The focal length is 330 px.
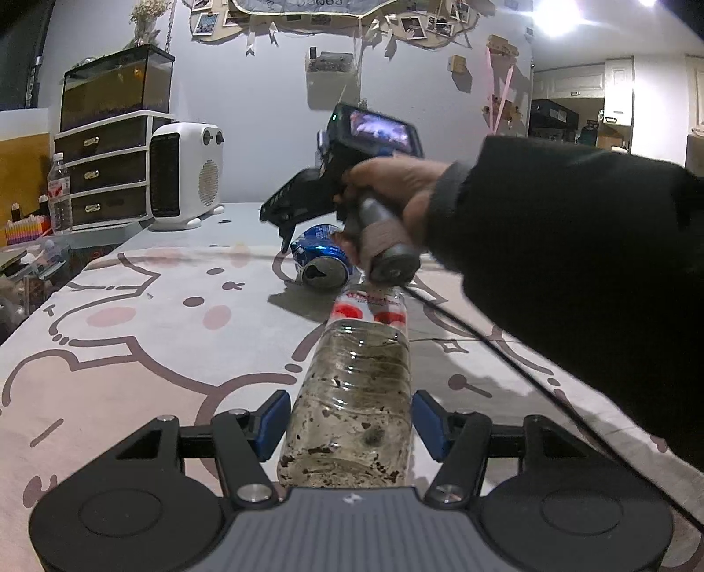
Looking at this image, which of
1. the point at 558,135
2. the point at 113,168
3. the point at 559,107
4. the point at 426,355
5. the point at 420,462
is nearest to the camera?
the point at 420,462

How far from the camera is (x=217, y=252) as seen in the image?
17.57 inches

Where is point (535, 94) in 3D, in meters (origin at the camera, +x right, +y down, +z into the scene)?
(1.638, -2.010, 2.043)

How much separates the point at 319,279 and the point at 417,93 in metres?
0.799

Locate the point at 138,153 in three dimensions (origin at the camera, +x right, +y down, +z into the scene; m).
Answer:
(-0.530, -0.416, 0.612)

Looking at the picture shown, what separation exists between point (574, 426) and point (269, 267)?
40.3 cm

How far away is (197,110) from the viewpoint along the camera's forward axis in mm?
759

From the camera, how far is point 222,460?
72mm

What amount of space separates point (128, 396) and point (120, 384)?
0.061 feet

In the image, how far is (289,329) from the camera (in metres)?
0.313

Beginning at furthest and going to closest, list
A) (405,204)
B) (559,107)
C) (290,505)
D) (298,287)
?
1. (559,107)
2. (298,287)
3. (405,204)
4. (290,505)

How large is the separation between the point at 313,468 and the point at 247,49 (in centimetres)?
106.6

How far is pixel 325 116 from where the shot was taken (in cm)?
82.7

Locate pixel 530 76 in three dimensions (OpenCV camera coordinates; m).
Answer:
(0.624, -0.847, 0.770)

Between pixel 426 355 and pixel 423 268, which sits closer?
pixel 426 355

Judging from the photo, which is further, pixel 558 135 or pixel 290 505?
pixel 558 135

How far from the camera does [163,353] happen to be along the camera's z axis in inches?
10.20

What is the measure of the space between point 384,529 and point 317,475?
0.214 feet

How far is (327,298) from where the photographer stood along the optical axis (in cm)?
37.4

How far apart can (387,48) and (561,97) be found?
6.911ft

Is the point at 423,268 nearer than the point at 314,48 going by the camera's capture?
Yes

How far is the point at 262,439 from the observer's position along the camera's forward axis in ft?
0.330

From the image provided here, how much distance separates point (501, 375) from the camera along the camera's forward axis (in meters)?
0.274
